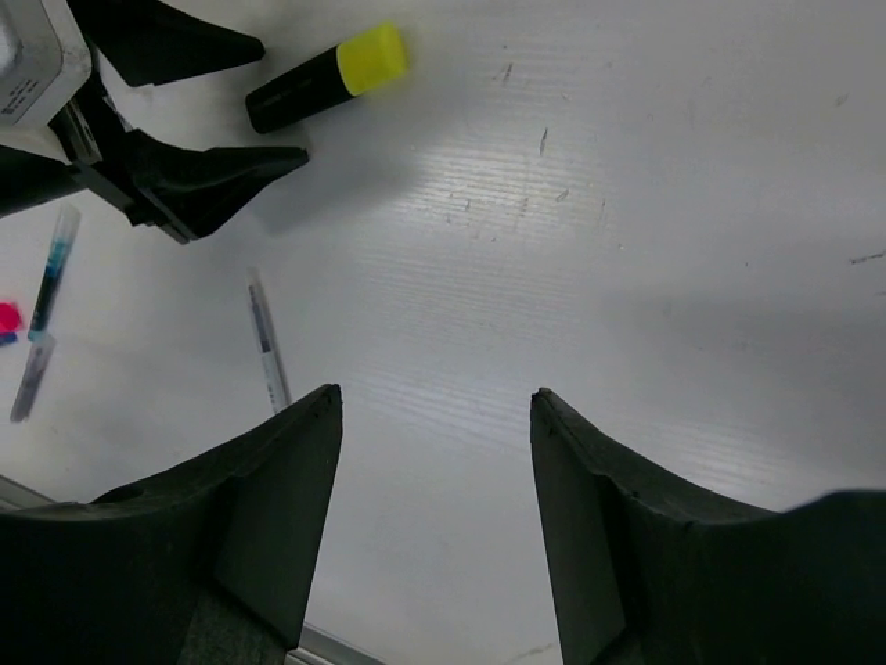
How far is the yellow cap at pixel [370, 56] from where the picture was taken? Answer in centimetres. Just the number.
27.6
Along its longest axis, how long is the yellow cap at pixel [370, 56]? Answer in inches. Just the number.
1.4
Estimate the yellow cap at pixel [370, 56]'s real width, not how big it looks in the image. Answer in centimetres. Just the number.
2.6
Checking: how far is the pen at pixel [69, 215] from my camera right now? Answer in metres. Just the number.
0.425
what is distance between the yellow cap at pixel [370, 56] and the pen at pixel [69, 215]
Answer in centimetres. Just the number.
30.5
